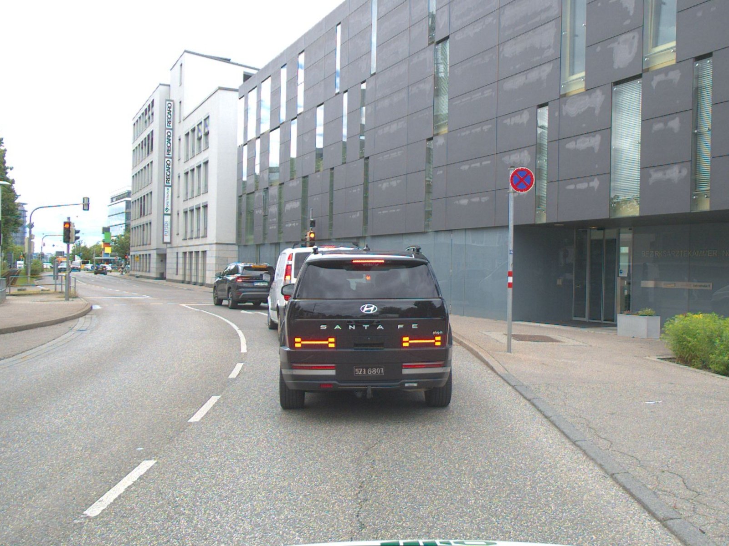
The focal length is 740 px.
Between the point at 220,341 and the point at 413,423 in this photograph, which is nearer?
the point at 413,423

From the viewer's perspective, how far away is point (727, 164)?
48.7 ft

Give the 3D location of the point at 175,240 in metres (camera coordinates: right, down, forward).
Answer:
(-18.44, -3.00, 72.89)

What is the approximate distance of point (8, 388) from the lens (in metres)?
9.95

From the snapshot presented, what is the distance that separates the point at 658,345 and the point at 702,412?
24.2 feet

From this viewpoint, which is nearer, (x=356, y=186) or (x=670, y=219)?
(x=670, y=219)

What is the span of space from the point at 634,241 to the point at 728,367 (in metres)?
10.5

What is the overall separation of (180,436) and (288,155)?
35.4 m

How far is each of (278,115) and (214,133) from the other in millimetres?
16344

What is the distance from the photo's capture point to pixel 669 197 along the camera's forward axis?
16.2 metres

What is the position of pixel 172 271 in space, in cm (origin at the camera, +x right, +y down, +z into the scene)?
(-1893, -10, 7385)

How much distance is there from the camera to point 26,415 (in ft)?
26.5

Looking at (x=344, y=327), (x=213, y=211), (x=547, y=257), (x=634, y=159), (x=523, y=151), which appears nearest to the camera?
(x=344, y=327)

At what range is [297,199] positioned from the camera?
39.7 metres

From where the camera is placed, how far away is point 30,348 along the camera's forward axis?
15092 mm

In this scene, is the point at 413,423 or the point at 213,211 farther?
the point at 213,211

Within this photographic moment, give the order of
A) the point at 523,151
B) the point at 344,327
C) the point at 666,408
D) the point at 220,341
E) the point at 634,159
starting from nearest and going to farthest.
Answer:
the point at 344,327, the point at 666,408, the point at 220,341, the point at 634,159, the point at 523,151

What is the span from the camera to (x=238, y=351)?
45.4 feet

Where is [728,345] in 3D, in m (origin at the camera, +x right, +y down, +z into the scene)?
(5.55, 1.06, 10.99)

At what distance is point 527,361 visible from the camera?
11.5 m

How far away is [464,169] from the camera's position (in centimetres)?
2421

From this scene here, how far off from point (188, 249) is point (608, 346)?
57046 millimetres

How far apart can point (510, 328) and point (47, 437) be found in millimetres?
12734
